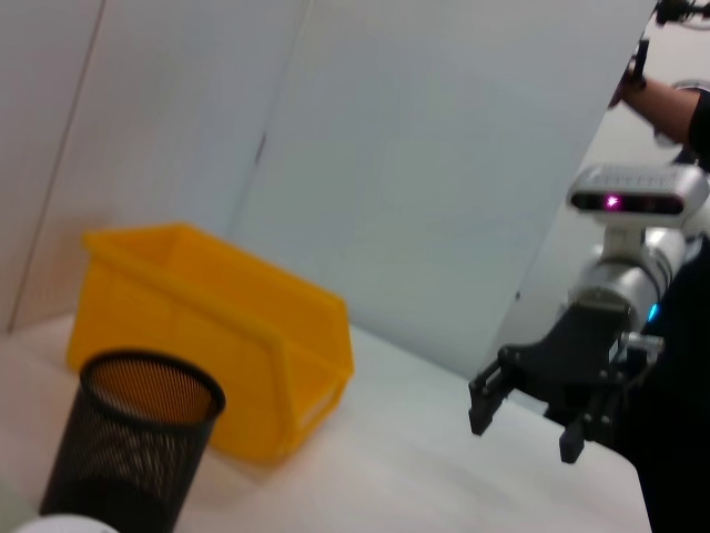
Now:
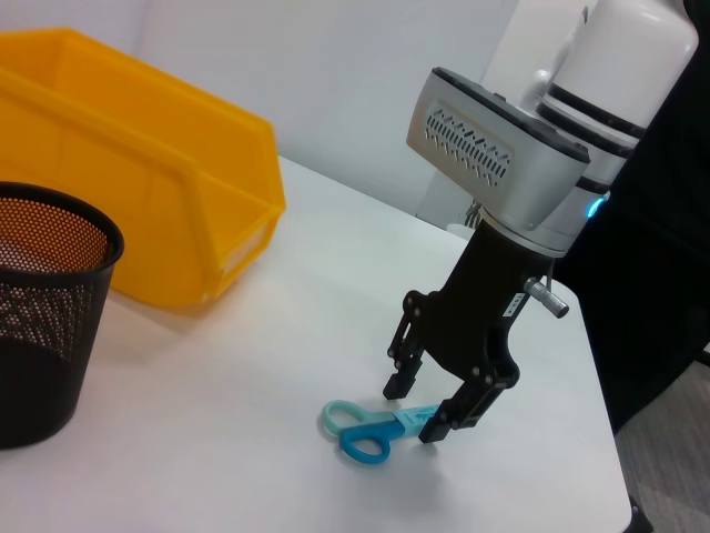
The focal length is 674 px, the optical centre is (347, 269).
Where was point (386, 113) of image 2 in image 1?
[448, 285]
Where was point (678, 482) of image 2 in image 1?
out of view
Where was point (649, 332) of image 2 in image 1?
out of view
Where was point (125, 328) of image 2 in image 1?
[211, 476]
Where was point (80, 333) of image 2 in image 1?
[181, 477]
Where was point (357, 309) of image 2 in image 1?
[418, 469]
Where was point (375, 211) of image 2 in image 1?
[438, 375]
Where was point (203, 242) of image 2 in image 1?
[283, 401]
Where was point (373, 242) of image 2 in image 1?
[435, 405]
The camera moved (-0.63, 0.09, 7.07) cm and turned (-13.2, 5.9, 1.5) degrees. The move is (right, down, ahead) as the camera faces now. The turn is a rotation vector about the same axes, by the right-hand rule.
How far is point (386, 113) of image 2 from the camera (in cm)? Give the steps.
Match in image 1: (448, 285)
Lens distortion: small
Corrected for the turn = (448, 285) rotated by (13.2, -5.9, -1.5) degrees = (377, 126)
Disparity in y = 126 − 113 = 13 px
Pixels from centre = 126 − 269 = -143 px
Depth = (focal length × move down − pixels from centre × move ahead) ÷ disparity = (674 × 0.09 − (-143) × 7.07) ÷ 13 = (60.66 − (-1011.01)) ÷ 13 = 1071.67 ÷ 13 = 82.4 cm
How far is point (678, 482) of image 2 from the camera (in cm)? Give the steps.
Match in image 1: out of view, so can't triangulate
Depth by eye ≈ 205.7 cm
